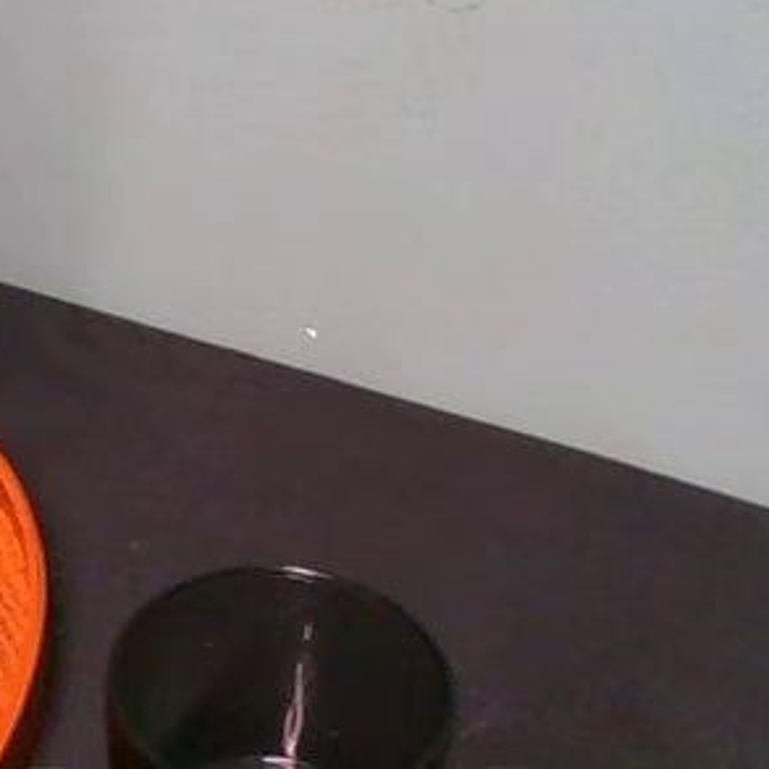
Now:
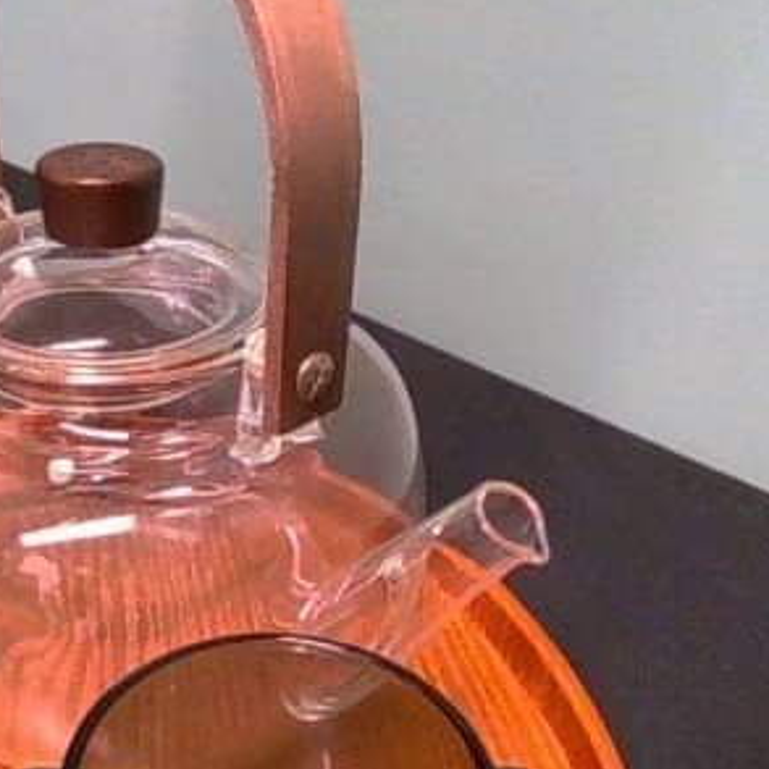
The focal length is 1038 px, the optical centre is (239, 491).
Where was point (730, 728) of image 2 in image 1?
[143, 493]
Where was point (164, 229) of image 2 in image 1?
out of view
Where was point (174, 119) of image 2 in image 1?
out of view
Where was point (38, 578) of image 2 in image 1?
out of view
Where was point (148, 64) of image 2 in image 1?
out of view
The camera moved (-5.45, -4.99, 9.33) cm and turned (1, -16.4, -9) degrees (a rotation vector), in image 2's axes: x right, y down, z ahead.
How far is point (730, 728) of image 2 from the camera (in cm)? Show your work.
In image 1: (143, 493)
Lens distortion: small
Corrected for the turn = (143, 493) rotated by (-1, 16.4, 9) degrees = (441, 520)
Disparity in x = 441 - 730 = -289 px
Pixels from centre = 441 - 239 = 202 px
Depth = (focal length * move right - pixels from centre * move ahead) / disparity = (1038 * (-5.45) - 202 * 9.33) / (-289) = (-5657.1 - 1884.66) / (-289) = -7541.76 / (-289) = 26.1 cm
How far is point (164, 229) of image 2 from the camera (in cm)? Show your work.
In image 1: out of view, so can't triangulate
Depth: about 23.4 cm
